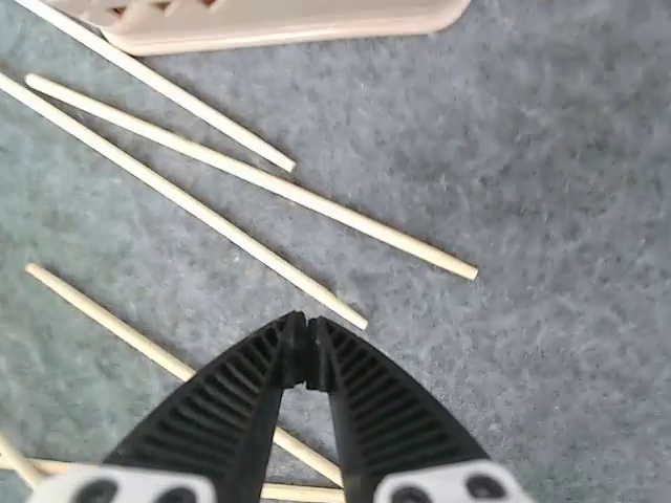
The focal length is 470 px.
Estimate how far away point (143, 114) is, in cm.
18.9
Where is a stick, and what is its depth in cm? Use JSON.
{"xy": [208, 156], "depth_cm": 18.4}
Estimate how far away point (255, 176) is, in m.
0.182
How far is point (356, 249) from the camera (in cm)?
18.2
